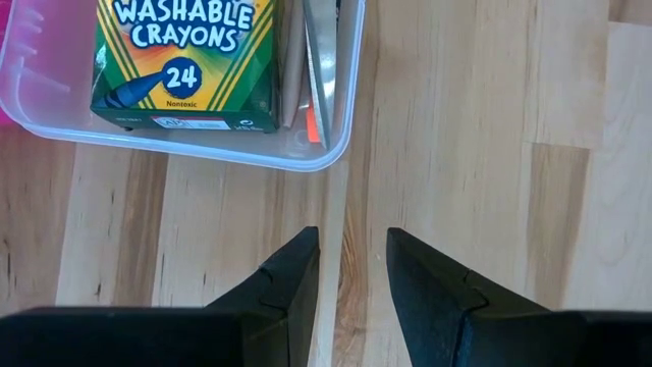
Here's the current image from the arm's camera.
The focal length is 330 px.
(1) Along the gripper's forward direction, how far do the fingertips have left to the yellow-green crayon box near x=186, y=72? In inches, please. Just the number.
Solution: 1.5
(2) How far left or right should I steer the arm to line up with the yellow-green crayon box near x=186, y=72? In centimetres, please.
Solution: left: 6.5
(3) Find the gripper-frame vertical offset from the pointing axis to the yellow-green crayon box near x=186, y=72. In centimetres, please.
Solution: up: 5.3
